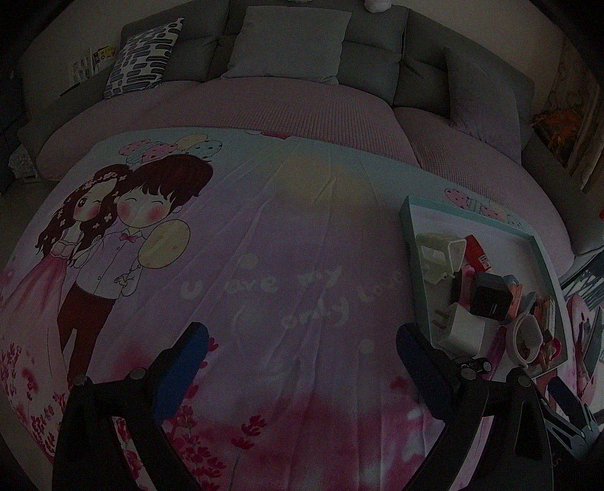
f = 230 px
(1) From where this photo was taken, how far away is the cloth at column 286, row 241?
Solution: about 23.7 centimeters
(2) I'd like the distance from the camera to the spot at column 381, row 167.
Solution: about 33.3 centimeters
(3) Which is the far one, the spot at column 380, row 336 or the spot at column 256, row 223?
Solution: the spot at column 256, row 223
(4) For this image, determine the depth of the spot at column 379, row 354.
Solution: about 18.1 centimeters
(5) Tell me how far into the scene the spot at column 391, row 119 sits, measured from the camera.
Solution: about 53.4 centimeters
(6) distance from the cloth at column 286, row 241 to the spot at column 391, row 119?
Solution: about 55.4 centimeters
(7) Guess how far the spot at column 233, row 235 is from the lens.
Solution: about 23.3 centimeters
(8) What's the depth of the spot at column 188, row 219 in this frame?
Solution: about 23.9 centimeters
